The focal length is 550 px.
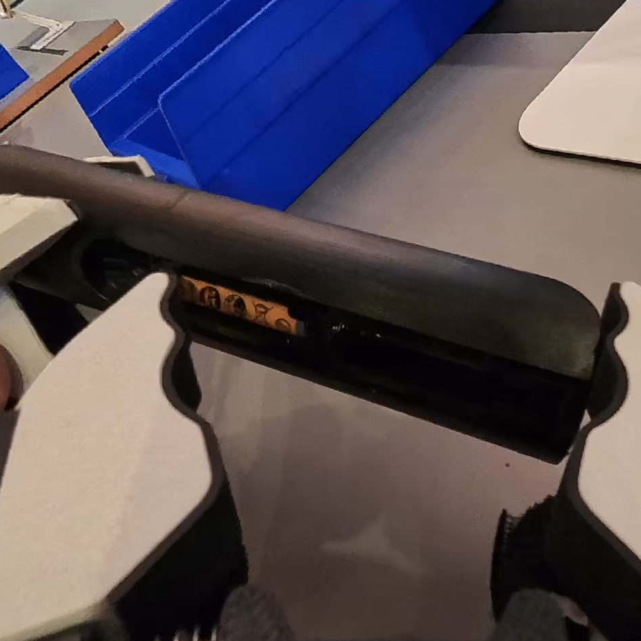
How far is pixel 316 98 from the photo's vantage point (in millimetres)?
342

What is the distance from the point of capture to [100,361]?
0.328 ft

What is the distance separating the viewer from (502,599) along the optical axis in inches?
6.09

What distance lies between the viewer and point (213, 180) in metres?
0.325

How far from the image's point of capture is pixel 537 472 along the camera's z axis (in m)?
0.171

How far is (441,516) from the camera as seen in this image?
18.1 centimetres
